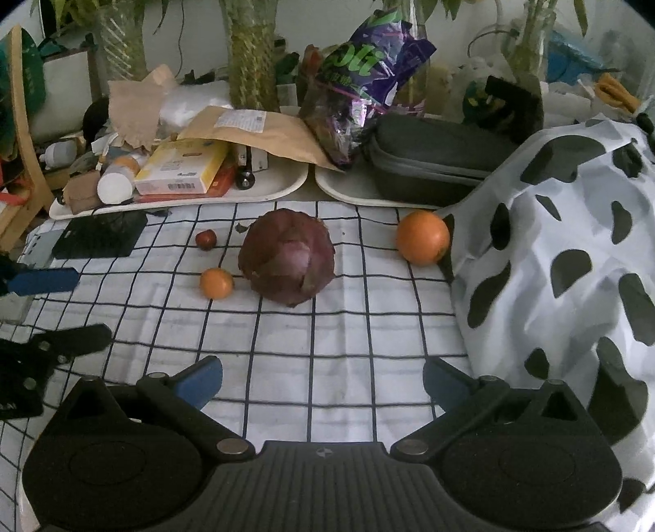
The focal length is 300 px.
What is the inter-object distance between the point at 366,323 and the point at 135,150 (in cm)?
38.3

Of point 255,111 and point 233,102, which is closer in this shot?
point 255,111

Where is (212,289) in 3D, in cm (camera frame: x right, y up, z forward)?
(-9.5, -0.3, 25.2)

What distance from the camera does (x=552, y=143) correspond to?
7.99 inches

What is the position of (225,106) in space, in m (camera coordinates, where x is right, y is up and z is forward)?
(-0.142, 0.260, 0.375)

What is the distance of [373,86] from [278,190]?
170 millimetres

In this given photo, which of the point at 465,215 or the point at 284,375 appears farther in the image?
the point at 465,215

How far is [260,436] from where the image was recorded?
0.636 ft

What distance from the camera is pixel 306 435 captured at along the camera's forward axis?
195 millimetres

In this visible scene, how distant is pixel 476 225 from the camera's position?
264mm

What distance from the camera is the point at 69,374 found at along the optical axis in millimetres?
207

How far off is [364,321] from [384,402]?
69mm

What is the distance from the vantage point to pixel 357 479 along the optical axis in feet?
0.147

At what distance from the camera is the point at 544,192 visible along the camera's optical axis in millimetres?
212

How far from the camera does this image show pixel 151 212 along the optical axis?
1.096 feet

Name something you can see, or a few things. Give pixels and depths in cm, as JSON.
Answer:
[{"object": "dark red fruit", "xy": [205, 240], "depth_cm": 29.3}, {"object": "small orange", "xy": [216, 283], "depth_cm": 25.1}, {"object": "purple cabbage", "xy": [286, 262], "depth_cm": 21.4}, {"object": "spotted fabric", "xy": [552, 266], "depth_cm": 19.9}, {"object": "big orange", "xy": [422, 238], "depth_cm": 26.2}]

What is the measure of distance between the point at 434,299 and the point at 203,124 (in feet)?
1.036

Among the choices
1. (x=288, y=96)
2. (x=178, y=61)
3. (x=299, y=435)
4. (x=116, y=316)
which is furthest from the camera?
(x=178, y=61)
